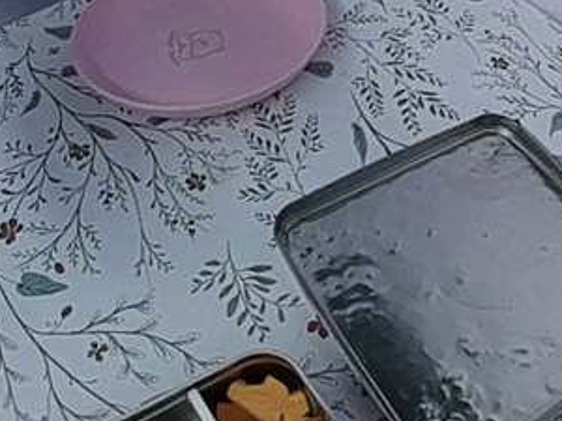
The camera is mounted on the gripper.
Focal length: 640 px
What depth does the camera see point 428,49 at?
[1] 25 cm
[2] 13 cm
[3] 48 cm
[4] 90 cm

[3] 48 cm

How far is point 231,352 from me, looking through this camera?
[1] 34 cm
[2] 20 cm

[1] 34 cm

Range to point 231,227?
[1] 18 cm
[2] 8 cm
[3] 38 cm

[3] 38 cm

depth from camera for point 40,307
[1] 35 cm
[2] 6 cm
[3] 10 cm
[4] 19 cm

[1] 35 cm

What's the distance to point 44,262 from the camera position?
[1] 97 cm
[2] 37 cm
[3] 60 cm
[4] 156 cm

[2] 37 cm

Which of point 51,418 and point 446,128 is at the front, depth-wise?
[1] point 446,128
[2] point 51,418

[2] point 51,418

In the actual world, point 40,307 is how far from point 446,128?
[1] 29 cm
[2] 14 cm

[1] 29 cm

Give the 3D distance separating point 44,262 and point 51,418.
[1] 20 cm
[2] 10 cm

[2] 10 cm

